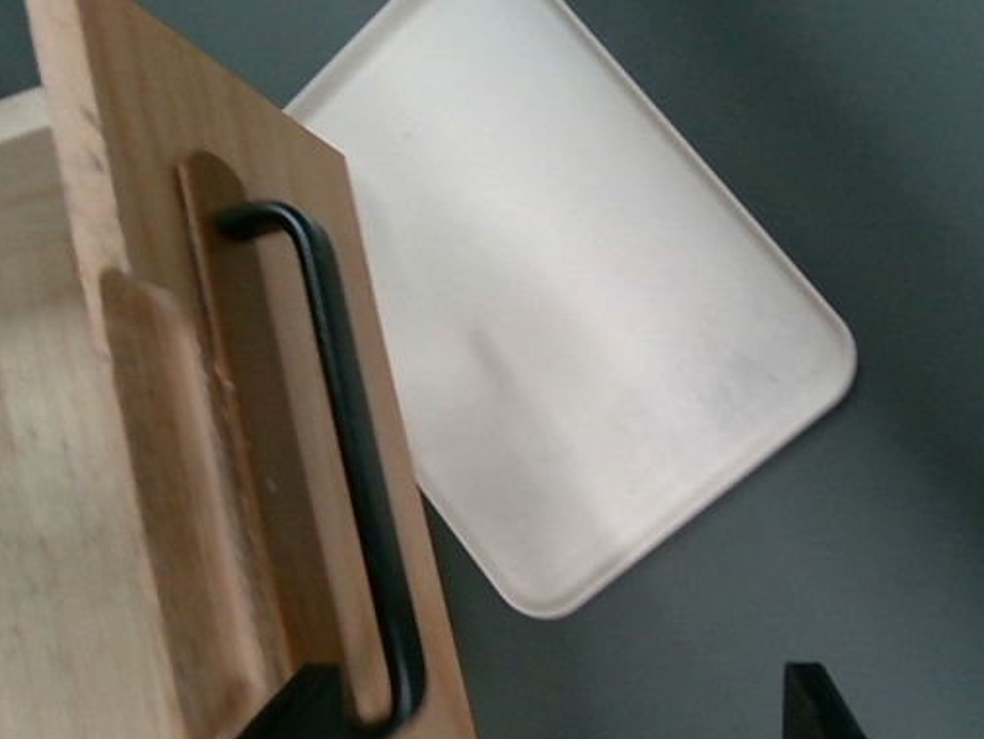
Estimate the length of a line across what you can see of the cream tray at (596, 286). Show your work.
Real size ≈ 38.6 cm
Opposite edges: (332, 61), (710, 503)
Size in pixels = √((710 - 332)² + (503 - 61)²) = 582 px
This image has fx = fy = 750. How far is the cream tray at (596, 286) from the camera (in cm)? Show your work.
Depth = focal length · real size / size in pixels = 750 · 38.6 / 582 = 49.7 cm
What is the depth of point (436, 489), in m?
0.50
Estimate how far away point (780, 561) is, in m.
0.45
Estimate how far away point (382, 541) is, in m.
0.19
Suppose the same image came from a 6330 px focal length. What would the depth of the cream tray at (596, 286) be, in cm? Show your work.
Depth = focal length · real size / size in pixels = 6330 · 38.6 / 582 = 419.8 cm
